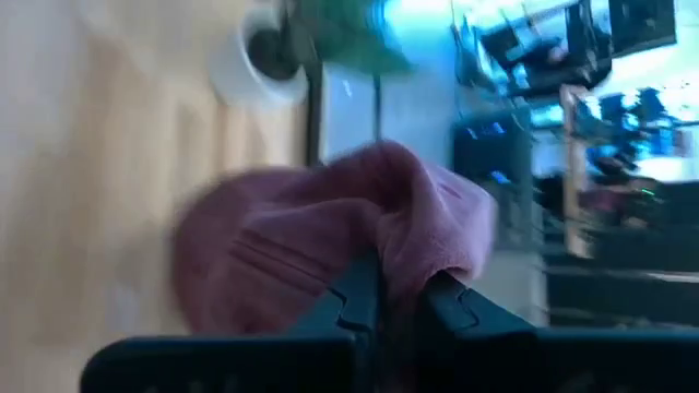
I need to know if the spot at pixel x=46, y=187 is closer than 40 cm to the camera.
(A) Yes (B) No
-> A
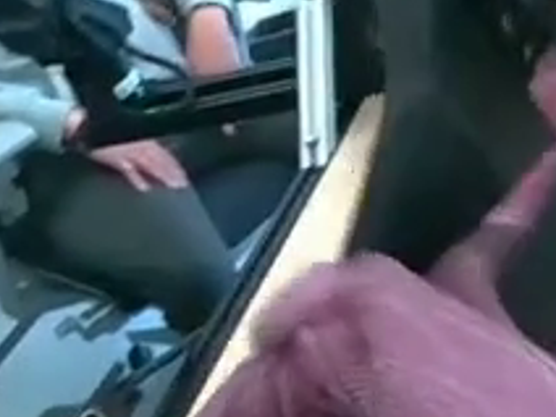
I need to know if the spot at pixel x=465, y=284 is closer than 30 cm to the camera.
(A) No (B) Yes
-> B
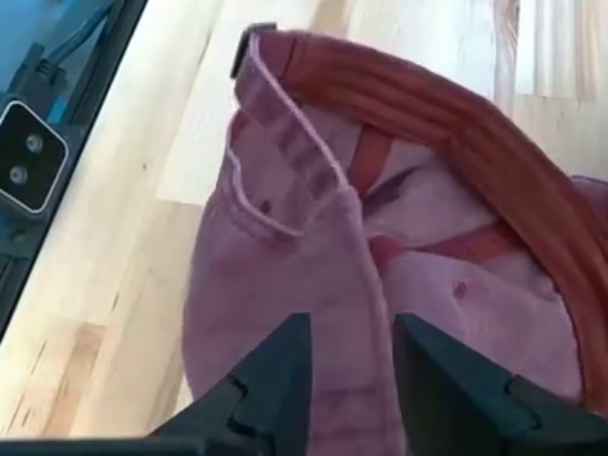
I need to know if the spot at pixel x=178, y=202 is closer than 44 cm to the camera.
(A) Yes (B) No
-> A
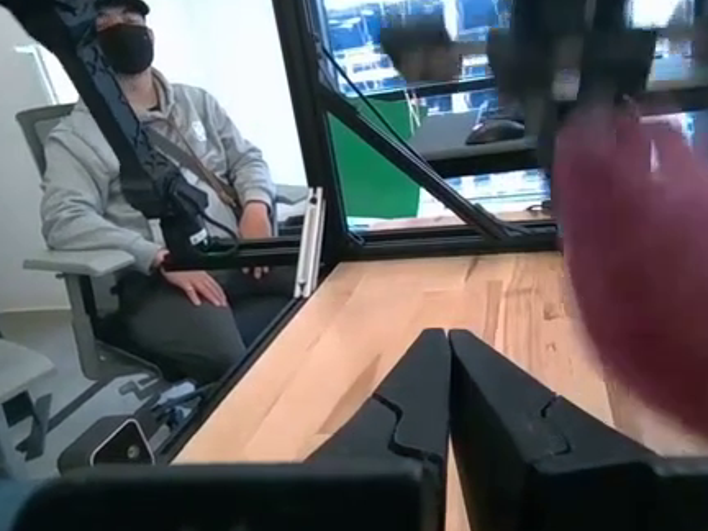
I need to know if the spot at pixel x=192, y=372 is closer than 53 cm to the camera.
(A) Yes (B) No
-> B
